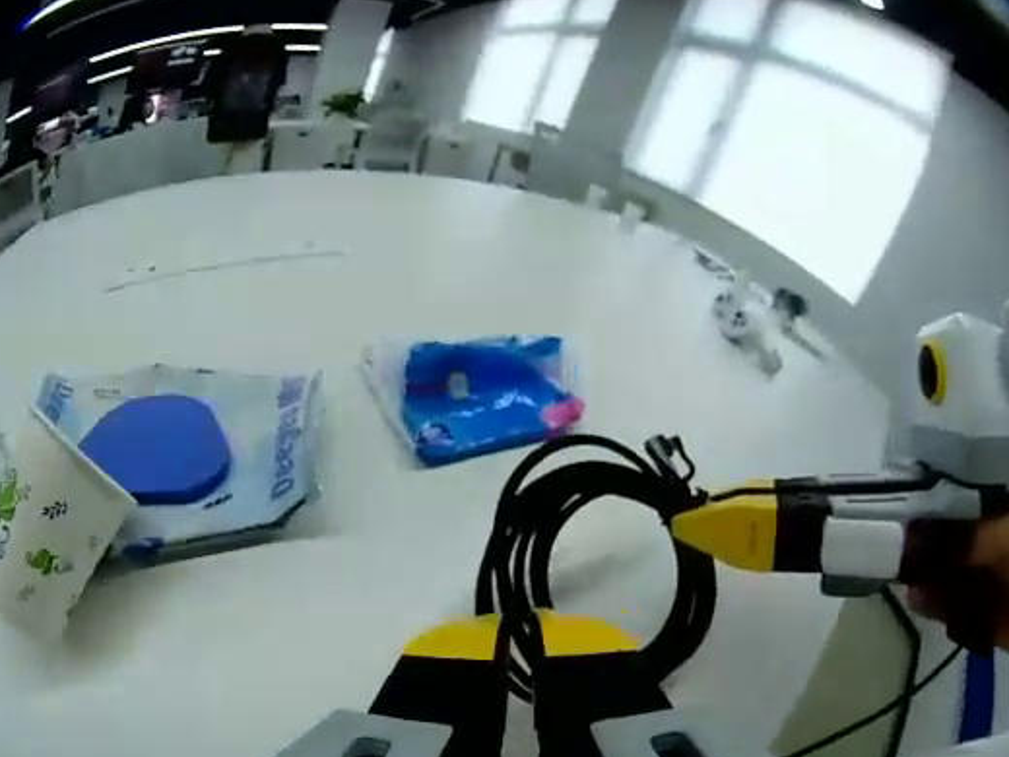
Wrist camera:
Input: To start with the leftmost of the two items in the image, which should the arm pick up, the blue tissue pack seen at (476,393) or the wipes pack seen at (175,459)? Return JSON.
Output: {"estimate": "the wipes pack"}
Input: A robot must reject the incorrect claim about distance to the camera. Which does it reject: the wipes pack seen at (175,459) is nearer or the blue tissue pack seen at (476,393) is nearer? Return JSON.
Output: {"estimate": "the blue tissue pack is nearer"}
Input: Is the pixel column number of the wipes pack seen at (175,459) lower than that of the image's centre column? Return JSON.
Output: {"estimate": "yes"}
Input: Using a heat-style depth colormap where near is light and far is dark, would the blue tissue pack seen at (476,393) or the wipes pack seen at (175,459) be the darker patch? Answer the wipes pack seen at (175,459) or the blue tissue pack seen at (476,393). Return JSON.
Output: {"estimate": "the blue tissue pack"}
